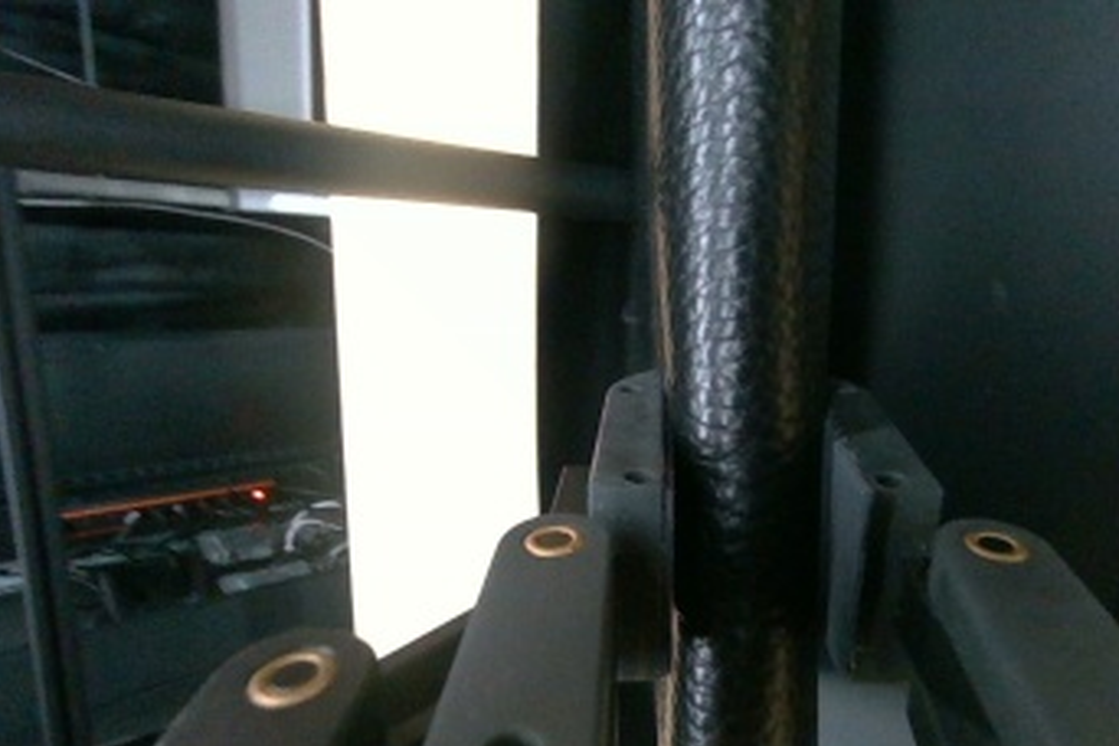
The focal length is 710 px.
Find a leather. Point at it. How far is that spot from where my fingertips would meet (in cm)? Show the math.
Where the fingertips would meet: at (725, 440), depth ≈ 11.4 cm
Leather: at (744, 53), depth ≈ 8.5 cm
Forward = object depth - fingertip depth = 8.5 - 11.4 = -2.9 cm
Right of the fingertips ≈ 0.0 cm
Down from the fingertips ≈ -4.8 cm
Distance = sqrt(forward^2 + right^2 + down^2) = sqrt((-2.9)^2 + 0.0^2 + (-4.8)^2) = 5.6 cm
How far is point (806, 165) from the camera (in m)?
0.088
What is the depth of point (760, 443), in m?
0.089
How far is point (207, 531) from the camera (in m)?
1.644
